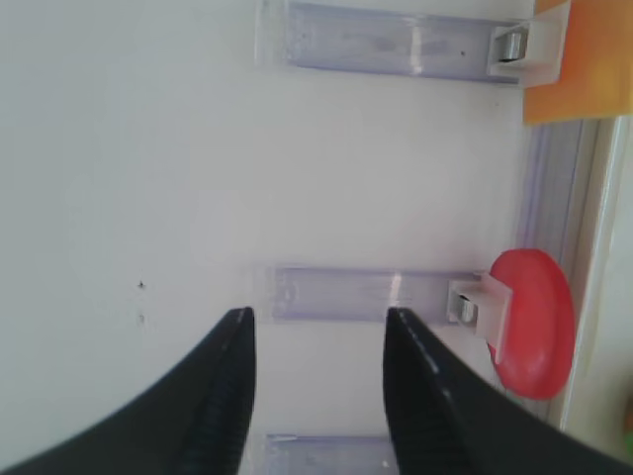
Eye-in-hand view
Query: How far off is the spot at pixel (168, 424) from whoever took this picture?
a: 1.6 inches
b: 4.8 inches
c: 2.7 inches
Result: c
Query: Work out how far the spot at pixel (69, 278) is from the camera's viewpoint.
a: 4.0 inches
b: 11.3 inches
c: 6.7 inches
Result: b
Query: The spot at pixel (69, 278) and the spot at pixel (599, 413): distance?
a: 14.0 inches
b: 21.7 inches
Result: a
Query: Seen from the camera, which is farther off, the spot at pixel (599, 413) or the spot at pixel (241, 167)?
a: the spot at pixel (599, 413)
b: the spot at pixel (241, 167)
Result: a
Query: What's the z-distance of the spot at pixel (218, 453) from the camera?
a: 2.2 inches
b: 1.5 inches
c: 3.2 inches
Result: c
